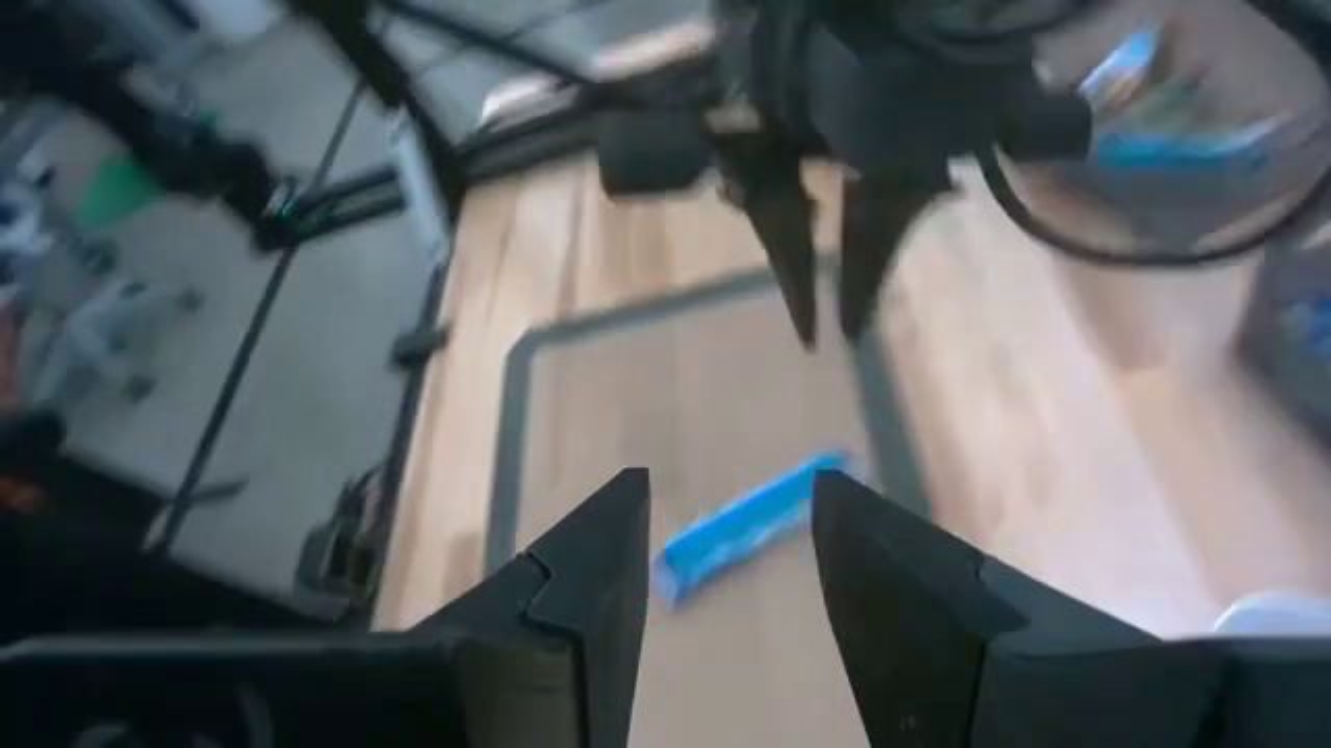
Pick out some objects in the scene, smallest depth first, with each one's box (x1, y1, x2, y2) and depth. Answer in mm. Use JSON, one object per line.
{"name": "white round object", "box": [1215, 592, 1331, 636], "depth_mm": 248}
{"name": "blue plastic package", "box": [651, 451, 849, 605], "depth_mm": 402}
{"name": "green object", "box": [75, 154, 166, 231], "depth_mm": 3350}

